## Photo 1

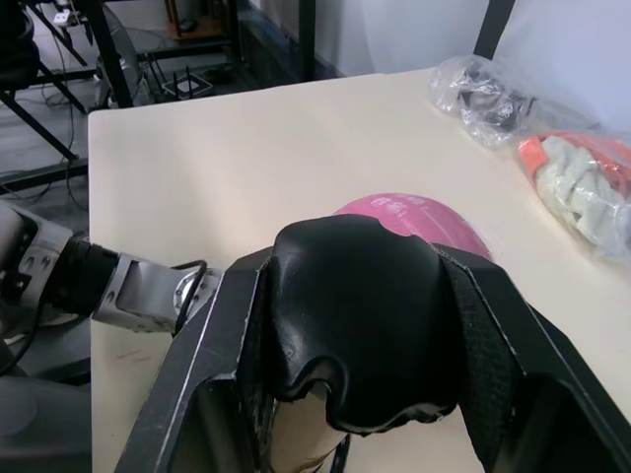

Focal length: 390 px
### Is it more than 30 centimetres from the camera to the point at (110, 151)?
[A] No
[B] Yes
B

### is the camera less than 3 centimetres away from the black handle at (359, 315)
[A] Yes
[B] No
B

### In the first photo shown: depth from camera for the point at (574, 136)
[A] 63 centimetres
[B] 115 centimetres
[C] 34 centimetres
A

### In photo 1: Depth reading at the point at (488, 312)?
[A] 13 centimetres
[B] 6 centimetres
B

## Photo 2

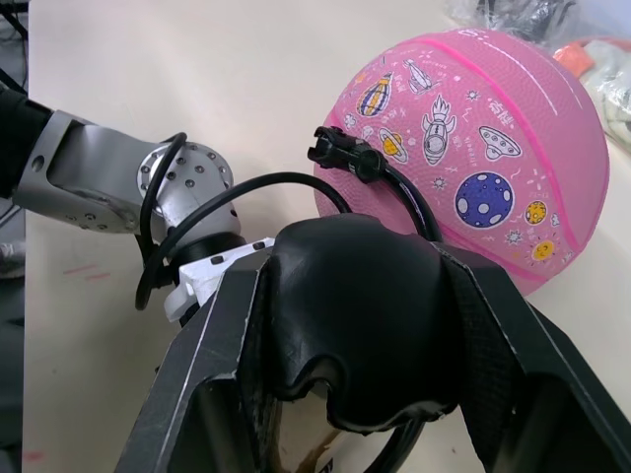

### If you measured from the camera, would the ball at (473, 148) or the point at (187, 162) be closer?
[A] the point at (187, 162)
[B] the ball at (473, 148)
B

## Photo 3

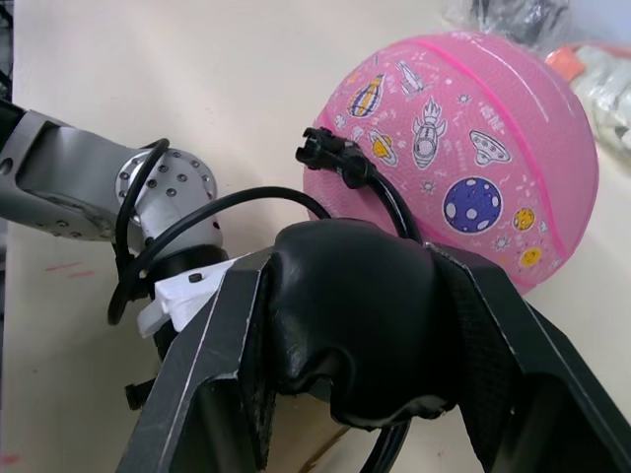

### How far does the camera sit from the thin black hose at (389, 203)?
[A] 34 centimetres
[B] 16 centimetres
B

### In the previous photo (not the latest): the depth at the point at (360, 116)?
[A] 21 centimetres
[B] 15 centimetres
A

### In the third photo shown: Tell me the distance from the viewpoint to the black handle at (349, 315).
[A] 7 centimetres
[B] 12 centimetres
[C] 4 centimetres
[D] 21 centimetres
A

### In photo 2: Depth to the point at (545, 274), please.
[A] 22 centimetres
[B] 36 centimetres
A

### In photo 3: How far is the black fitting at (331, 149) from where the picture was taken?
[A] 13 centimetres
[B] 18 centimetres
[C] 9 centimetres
B

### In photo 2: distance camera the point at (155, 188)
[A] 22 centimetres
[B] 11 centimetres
A

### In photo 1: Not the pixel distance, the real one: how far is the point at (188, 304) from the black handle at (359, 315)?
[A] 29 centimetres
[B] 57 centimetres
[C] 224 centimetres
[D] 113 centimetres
A

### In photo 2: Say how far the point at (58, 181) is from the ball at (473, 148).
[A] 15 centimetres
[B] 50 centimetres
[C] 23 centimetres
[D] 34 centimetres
C

